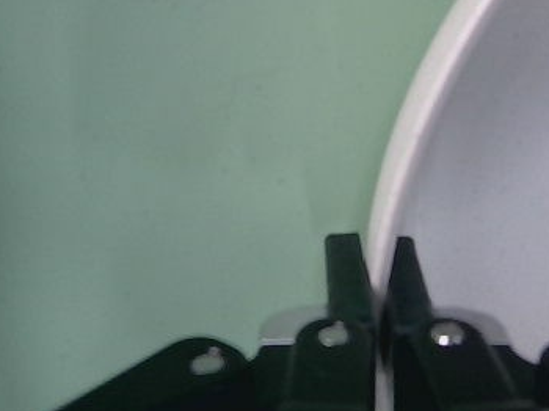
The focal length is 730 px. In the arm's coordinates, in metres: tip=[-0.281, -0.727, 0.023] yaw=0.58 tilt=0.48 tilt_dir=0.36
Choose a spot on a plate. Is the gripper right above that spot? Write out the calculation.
Plate: pixel (519, 160)
Going straight down, the gripper lands at: (331, 244)
Error right in the image ≈ 0.051 m
Error up in the image ≈ 0.013 m
Image right, in the arm's axes = (cos(yaw), sin(yaw)) = (cos(0.58), sin(0.58)) = (0.836, 0.548)
Image up, in the arm's axes = (-sin(yaw), cos(yaw)) = (-0.548, 0.836)
Move = error right · image right + error up · image up = 0.051 · (0.836, 0.548) + 0.013 · (-0.548, 0.836) = (0.036, 0.039) m
Goal = tip + move = (-0.281, -0.727) + (0.036, 0.039) = (-0.245, -0.688) m
Distance to move = √(0.036² + 0.039²) = 0.053 m
Lined up (within 0.02 m)? 0.053 ≥ 0.02, so no
